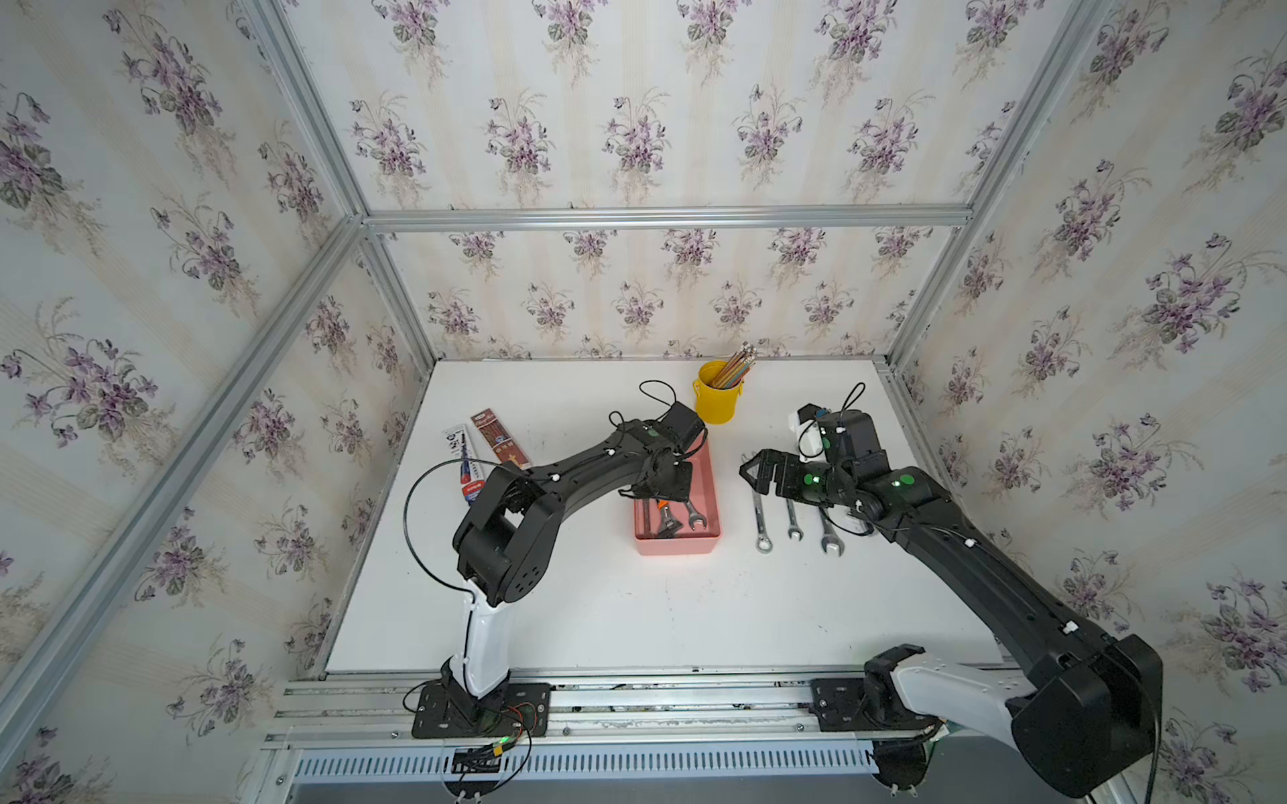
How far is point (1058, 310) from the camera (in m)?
0.809
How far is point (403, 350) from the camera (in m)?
1.166
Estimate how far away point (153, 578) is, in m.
0.571
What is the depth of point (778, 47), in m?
0.787
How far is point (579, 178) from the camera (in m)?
0.935
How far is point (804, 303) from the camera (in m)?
1.163
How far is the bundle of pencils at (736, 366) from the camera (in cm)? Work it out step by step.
Endpoints: (722, 389), (751, 344)
Real size ≈ 11.3 cm
Size in the image = √((751 − 722)² + (389 − 344)²) = 54 px
Focal length ≈ 490 px
Distance = focal length × real size ÷ size in the image = 490 × 11.3 ÷ 54 = 102.5 cm
